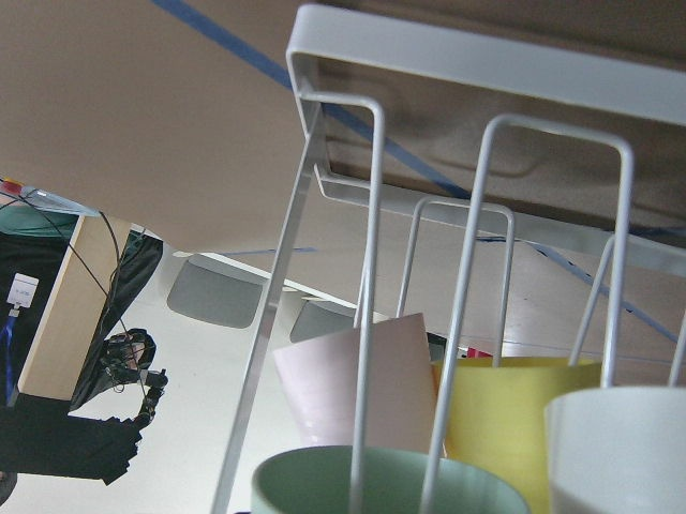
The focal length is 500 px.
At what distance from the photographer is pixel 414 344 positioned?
216 millimetres

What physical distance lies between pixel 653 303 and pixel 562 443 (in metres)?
0.27

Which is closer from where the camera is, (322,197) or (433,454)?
(433,454)

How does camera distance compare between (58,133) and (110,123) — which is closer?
(110,123)

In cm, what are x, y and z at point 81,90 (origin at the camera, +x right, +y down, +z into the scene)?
(-12.4, -8.1, 23.7)

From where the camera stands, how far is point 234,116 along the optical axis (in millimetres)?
224

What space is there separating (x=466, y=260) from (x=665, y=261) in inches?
5.47

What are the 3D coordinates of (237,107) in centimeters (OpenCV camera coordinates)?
(-4.6, -6.6, 21.5)

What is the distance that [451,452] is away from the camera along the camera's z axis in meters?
0.22

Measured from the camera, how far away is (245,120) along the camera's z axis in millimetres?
226

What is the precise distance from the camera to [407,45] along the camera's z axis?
5.23 inches

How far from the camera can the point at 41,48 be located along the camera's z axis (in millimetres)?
206

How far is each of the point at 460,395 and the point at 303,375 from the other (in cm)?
6.8

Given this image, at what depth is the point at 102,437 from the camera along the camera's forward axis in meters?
1.08

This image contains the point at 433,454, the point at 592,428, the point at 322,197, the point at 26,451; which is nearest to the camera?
the point at 592,428

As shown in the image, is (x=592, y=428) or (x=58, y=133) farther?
(x=58, y=133)

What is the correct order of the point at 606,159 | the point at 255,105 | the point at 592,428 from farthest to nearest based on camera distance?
1. the point at 255,105
2. the point at 606,159
3. the point at 592,428

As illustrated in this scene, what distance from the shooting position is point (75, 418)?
41.13 inches

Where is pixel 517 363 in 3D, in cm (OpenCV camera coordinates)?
(8.9, 5.3, 25.5)

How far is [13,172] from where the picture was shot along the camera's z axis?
435mm

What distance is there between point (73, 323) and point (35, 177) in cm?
71.1

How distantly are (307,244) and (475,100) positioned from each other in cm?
27.7

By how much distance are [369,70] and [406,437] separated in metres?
0.14
